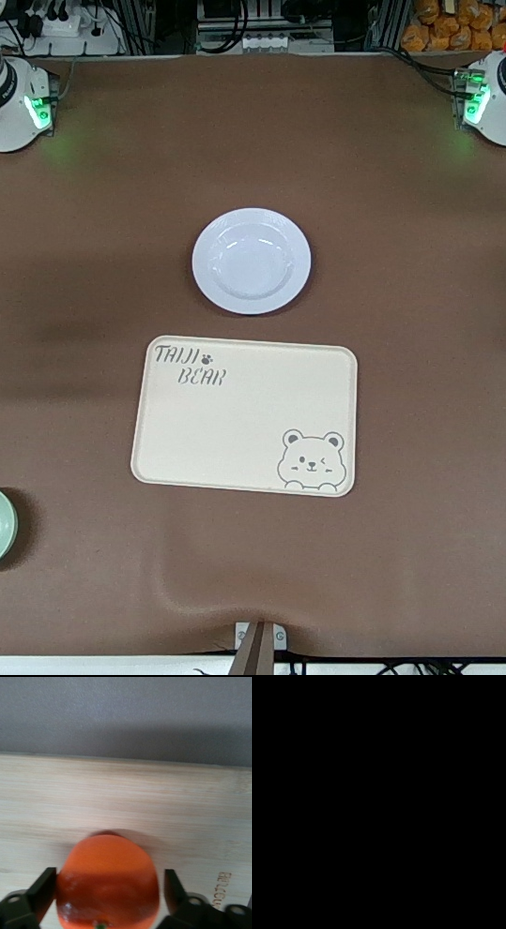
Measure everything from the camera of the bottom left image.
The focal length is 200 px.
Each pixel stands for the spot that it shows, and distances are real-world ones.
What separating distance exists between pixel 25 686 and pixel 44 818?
0.096 metres

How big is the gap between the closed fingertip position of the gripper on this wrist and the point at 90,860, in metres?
0.043

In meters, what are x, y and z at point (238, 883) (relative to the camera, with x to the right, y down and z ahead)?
(0.095, 0.069, 0.172)

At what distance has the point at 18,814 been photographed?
16.3 centimetres

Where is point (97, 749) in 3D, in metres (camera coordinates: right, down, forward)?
(-0.021, -0.040, 0.153)

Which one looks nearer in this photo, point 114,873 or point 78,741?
point 114,873

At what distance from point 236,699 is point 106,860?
13.6cm

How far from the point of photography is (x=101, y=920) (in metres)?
0.119

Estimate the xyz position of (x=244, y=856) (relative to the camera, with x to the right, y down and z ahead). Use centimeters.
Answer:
(9.5, 4.3, 16.2)

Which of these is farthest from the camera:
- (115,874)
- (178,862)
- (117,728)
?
(178,862)

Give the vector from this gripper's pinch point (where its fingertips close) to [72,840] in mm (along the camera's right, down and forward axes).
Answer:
(-32, -33, 5)

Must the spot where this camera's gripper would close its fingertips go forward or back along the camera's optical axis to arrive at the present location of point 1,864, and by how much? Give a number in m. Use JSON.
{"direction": "forward", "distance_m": 0.020}

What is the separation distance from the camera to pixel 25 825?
166 millimetres

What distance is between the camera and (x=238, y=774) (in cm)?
13.9

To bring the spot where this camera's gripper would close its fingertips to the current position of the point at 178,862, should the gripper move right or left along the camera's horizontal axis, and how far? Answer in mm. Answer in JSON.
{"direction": "right", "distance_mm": 56}

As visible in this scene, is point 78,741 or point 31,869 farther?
point 31,869

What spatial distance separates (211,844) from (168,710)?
0.345ft

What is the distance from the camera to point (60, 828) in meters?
0.165

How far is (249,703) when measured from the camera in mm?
135

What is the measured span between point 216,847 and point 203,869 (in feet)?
0.076

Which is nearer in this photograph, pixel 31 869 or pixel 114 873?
pixel 114 873

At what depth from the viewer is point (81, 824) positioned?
0.162 m

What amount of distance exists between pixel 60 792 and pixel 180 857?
0.355ft

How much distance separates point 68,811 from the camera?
0.159 metres

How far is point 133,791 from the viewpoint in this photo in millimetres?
149

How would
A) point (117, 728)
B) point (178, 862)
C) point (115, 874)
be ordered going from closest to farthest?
point (115, 874), point (117, 728), point (178, 862)

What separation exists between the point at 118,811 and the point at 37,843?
7.8cm
